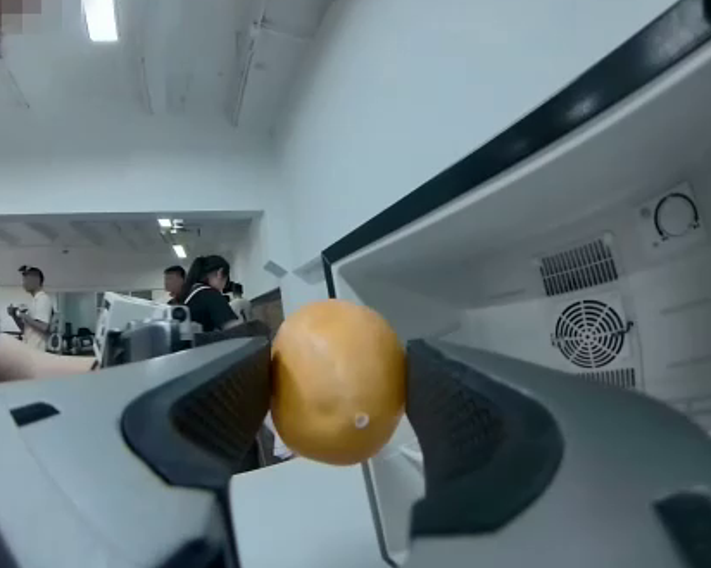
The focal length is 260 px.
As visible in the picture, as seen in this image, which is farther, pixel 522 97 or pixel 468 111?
pixel 468 111

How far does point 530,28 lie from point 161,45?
2430 mm

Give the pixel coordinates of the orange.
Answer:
(339,380)

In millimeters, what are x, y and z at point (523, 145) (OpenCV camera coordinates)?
(94, -69, 116)

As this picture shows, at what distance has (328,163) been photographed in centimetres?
153.5

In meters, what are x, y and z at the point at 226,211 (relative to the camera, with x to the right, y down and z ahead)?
(-1.208, -0.639, 2.195)

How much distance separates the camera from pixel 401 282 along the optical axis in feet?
1.132

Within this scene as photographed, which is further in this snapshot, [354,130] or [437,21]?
[354,130]

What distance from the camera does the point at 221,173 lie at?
2.162 meters

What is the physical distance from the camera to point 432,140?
86.3 cm

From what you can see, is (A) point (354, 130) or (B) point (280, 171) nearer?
(A) point (354, 130)

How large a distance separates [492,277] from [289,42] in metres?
2.235

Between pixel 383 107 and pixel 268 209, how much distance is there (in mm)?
1692

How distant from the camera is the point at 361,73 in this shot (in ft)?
3.552

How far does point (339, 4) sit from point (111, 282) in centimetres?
516.2

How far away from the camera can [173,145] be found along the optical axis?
1.910 metres

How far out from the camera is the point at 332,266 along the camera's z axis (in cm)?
32.1

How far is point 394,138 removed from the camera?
3.367ft
